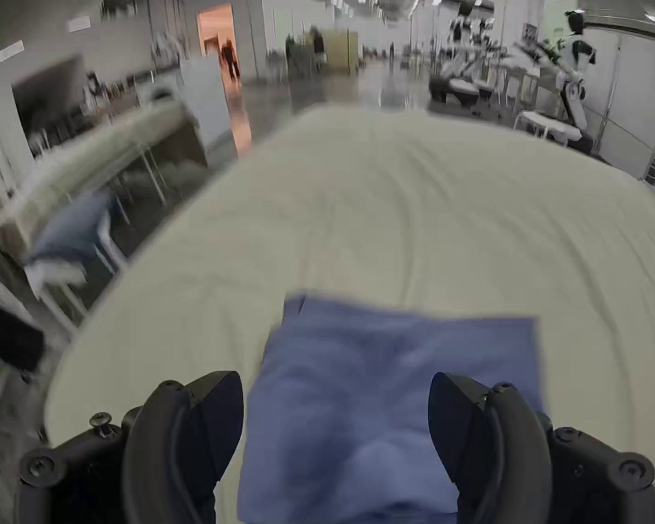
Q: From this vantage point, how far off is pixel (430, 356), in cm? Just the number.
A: 19.6
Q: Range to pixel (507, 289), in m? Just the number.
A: 0.234
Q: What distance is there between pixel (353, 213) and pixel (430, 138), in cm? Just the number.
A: 37.9
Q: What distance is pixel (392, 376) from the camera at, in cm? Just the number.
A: 19.1
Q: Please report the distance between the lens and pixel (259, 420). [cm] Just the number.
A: 17.1
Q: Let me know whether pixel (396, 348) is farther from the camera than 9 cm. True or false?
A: True
